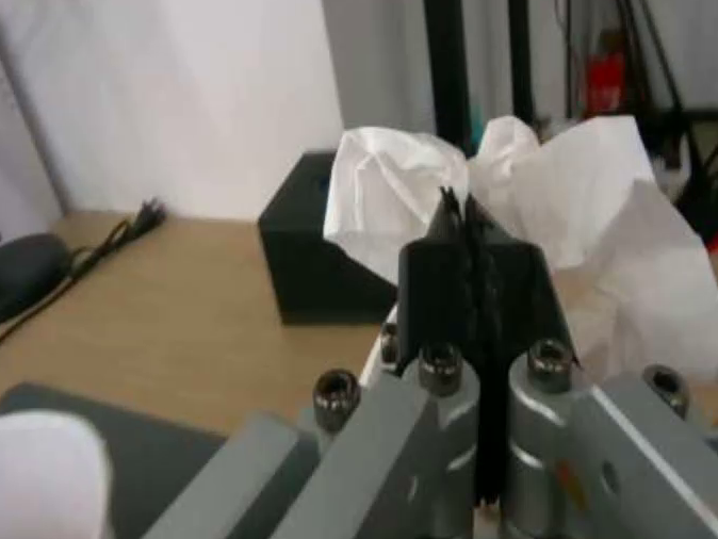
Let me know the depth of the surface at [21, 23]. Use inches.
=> ~30.9 in.
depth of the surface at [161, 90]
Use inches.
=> ~28.2 in.
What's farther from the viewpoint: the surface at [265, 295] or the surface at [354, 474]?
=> The surface at [265, 295].
